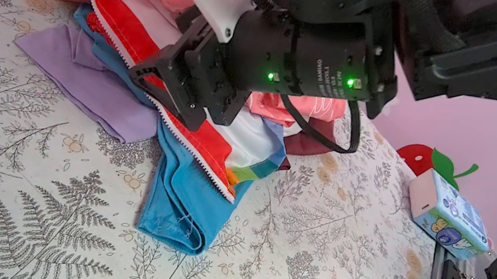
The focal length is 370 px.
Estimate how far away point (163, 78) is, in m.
0.249
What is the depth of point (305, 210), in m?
0.479
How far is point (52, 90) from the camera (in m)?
0.346
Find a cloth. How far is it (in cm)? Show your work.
Position in the image: (57, 47)
Endpoints: (43, 30), (146, 139)
Span in pixels = sqrt((146 - 43)^2 + (139 - 30)^2) = 150 px
Physical span ≈ 14.7 cm
Distance from the camera = focal length * physical span / span in pixels = 370 * 14.7 / 150 = 36.3 cm
